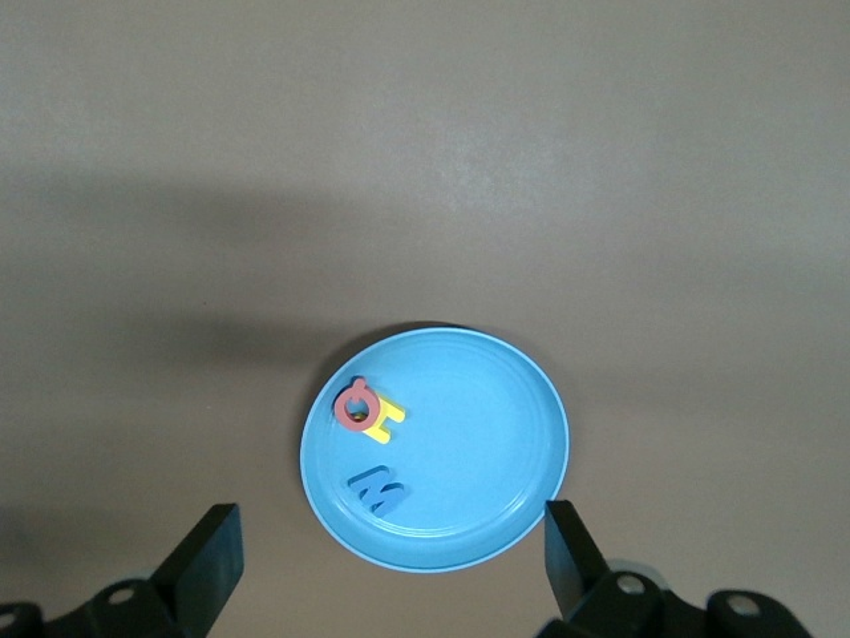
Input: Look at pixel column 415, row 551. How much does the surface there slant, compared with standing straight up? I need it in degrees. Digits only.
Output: 50
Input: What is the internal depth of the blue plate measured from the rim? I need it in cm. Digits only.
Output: 1.9
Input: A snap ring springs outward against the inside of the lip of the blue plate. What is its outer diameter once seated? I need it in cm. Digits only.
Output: 18.8
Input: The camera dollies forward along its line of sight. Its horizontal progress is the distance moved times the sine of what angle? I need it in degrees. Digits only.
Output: 15
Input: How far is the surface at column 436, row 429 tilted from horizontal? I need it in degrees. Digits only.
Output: 1
